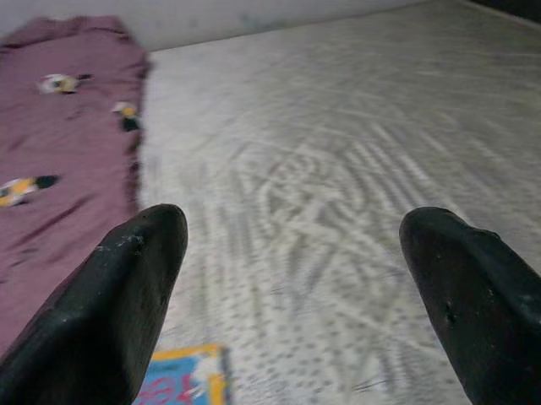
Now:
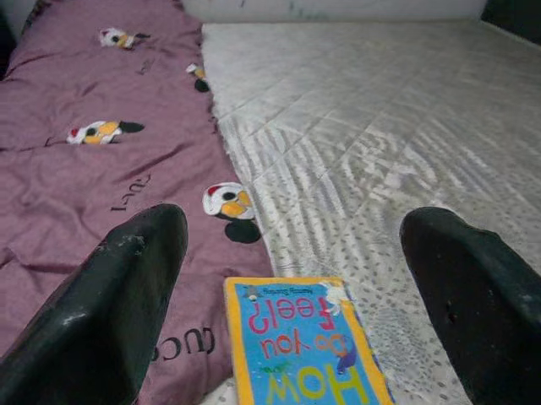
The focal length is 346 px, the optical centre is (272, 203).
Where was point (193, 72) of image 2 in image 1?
[119, 111]
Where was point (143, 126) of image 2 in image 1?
[57, 180]
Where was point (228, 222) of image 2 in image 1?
hidden
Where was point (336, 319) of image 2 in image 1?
[197, 402]
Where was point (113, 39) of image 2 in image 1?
[55, 84]
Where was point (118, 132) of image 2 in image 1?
[31, 189]
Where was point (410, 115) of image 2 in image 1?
[351, 124]
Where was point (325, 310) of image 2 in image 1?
[186, 391]
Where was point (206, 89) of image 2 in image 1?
[133, 127]
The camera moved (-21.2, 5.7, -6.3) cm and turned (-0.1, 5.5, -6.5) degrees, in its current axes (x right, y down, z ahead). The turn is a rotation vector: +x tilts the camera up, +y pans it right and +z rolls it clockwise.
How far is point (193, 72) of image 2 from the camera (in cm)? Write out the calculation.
In image 1: (119, 111)
Lens distortion: small
With the camera's turn undone = (119, 111) rotated by (0.1, -5.5, 6.5) degrees = (90, 86)
Parallax in x = 90 - 193 = -103 px
Pixels from centre = 90 - 272 = -182 px
Depth = (focal length · move right - pixels from centre · move ahead) / parallax = (346 · (-21.2) - (-182) · (-6.3)) / (-103) = (-7335.2 - 1146.6) / (-103) = -8481.8 / (-103) = 82.3 cm
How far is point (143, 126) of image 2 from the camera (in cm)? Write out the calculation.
In image 1: (57, 180)
Lens distortion: small
With the camera's turn undone = (57, 180) rotated by (0.1, -5.5, 6.5) degrees = (12, 150)
Parallax in x = 12 - 143 = -131 px
Pixels from centre = 12 - 272 = -260 px
Depth = (focal length · move right - pixels from centre · move ahead) / parallax = (346 · (-21.2) - (-260) · (-6.3)) / (-131) = (-7335.2 - 1638) / (-131) = -8973.2 / (-131) = 68.5 cm
